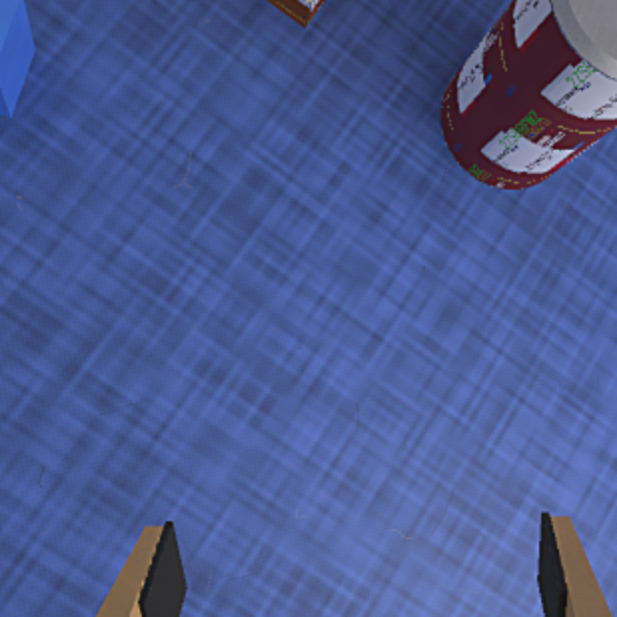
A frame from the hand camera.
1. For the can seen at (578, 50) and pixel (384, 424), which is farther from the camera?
Pixel (384, 424).
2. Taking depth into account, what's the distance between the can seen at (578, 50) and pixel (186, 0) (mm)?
Approximately 186 millimeters.
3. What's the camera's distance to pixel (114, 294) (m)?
Approximately 0.370 meters.
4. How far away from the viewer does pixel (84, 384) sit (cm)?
Approximately 36.1 centimeters.
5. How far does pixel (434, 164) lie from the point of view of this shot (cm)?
Approximately 40.9 centimeters.
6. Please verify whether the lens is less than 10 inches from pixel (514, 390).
No.
